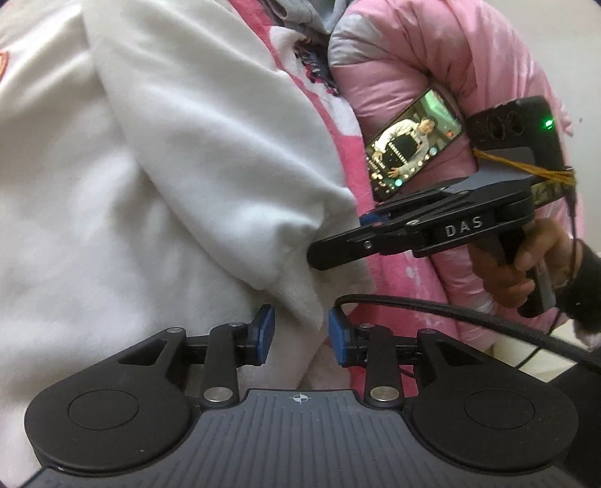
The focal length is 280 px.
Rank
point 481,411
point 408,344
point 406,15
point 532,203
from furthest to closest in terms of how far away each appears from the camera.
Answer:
1. point 406,15
2. point 532,203
3. point 408,344
4. point 481,411

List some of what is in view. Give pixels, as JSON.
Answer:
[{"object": "green light", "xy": [548, 124]}, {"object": "dark sleeve", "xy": [586, 286]}]

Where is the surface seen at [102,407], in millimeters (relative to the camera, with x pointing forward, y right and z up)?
(44, -45, -37)

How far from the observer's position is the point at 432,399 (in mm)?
53

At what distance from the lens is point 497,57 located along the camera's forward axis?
0.224 metres

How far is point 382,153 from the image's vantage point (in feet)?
1.062

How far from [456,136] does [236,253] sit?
330 mm

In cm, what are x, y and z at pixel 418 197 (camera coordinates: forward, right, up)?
(18.0, 8.0, 3.3)

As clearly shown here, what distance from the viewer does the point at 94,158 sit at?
9.6cm

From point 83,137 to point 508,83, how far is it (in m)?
0.416

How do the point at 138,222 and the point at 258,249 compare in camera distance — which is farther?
the point at 258,249

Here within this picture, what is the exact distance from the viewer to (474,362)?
68 mm

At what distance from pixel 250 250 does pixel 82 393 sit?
0.101m

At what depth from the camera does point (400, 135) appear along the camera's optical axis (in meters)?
0.316

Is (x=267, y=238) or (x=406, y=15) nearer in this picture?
(x=267, y=238)

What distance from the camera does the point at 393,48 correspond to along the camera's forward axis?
0.277 metres

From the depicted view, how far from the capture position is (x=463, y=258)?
1.190 feet

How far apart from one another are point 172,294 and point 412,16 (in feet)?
1.243
